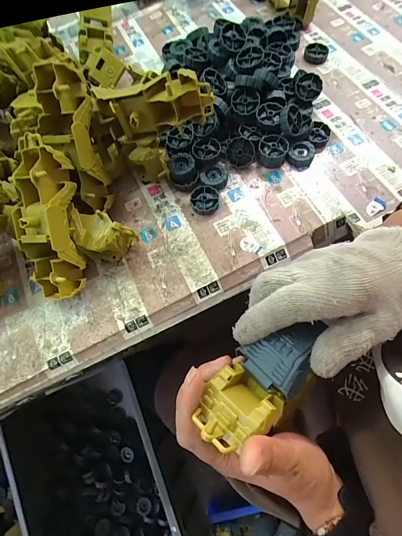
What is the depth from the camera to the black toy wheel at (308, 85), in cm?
44.0
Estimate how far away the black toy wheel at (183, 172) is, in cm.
41.0
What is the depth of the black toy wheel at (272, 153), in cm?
41.2
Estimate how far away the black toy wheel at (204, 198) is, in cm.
40.1
